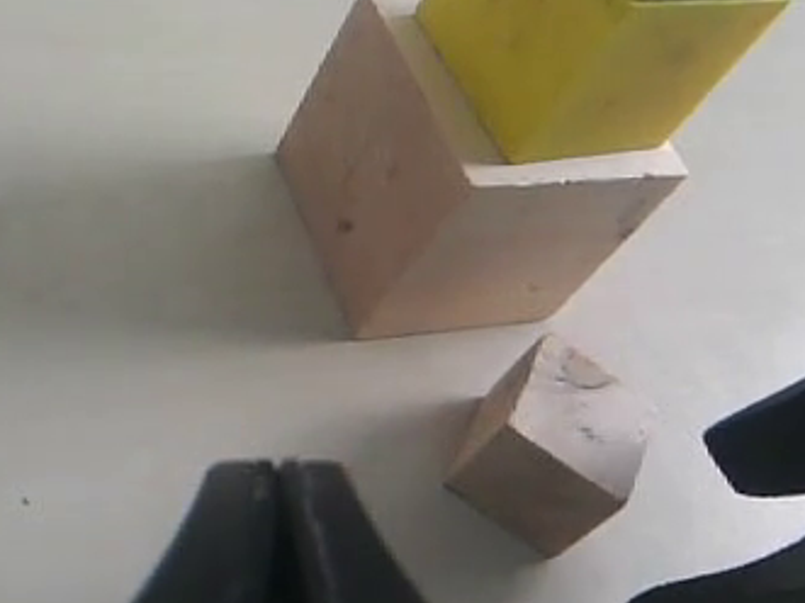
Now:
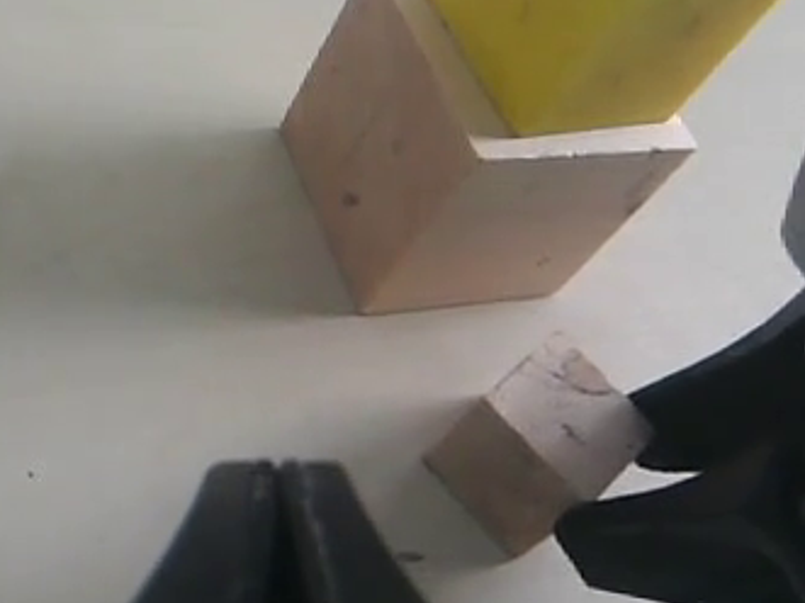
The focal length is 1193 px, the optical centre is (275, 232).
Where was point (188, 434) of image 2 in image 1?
[183, 459]
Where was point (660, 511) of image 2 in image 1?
moved
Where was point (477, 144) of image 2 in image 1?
[470, 171]
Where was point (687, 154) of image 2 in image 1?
[678, 180]
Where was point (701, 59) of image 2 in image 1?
[691, 87]
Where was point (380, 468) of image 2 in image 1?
[375, 493]
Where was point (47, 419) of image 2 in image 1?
[42, 445]
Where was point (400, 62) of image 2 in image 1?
[393, 89]
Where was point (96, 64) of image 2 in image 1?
[92, 91]
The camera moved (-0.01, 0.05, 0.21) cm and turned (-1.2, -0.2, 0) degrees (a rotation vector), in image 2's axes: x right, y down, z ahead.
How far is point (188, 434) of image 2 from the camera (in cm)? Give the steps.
Match in image 1: (183, 459)
Lens distortion: small
With the camera's turn undone = (183, 459) rotated by (1.2, 0.2, 0) degrees = (188, 433)
Shift in y = 433 − 434 = -1 px, too small to triangulate
Depth by eye ≈ 32.6 cm
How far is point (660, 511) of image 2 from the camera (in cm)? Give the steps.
Match in image 1: it moved, so can't triangulate
Depth by eye ≈ 28.0 cm
